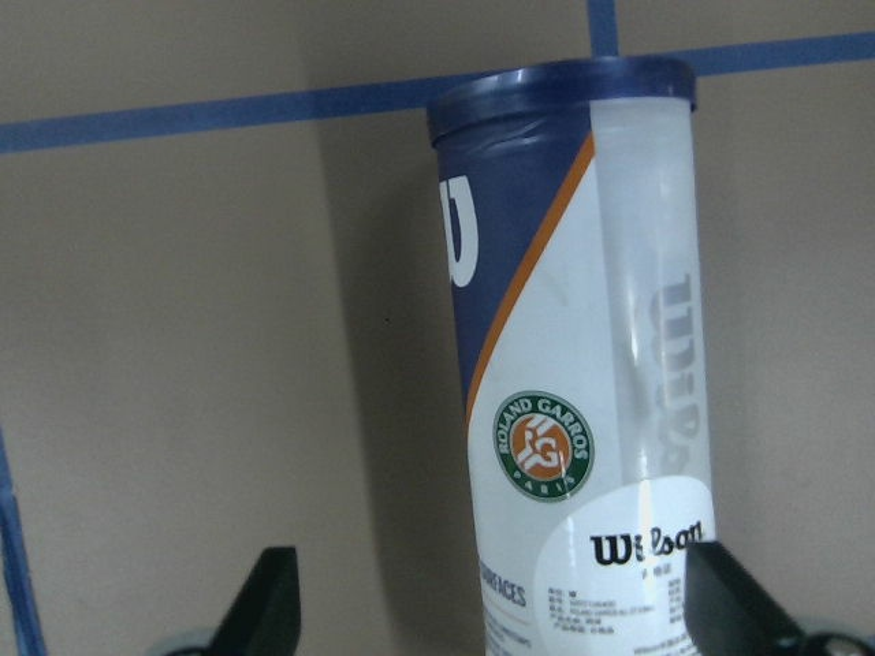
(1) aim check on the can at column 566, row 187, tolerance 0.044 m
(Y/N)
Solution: N.
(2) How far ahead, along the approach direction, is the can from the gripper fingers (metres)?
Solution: 0.009 m or so.
